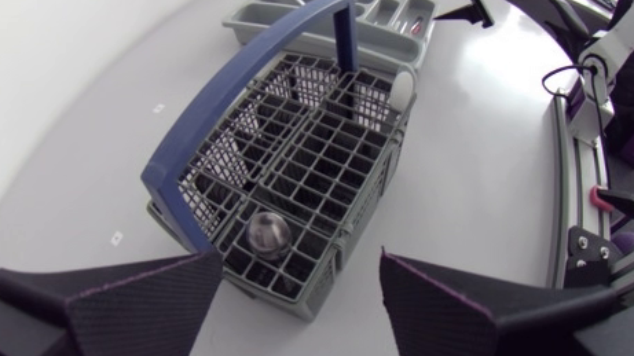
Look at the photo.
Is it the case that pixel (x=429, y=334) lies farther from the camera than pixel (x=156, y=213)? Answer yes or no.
no

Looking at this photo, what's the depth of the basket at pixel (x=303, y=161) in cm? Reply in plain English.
25 centimetres, roughly.

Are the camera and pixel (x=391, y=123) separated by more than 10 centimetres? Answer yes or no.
yes

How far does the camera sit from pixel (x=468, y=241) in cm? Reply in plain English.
Its depth is about 32 centimetres.

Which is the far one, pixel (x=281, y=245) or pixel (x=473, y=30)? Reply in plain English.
Looks like pixel (x=473, y=30).

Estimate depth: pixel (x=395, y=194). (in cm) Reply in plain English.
35 centimetres from the camera.

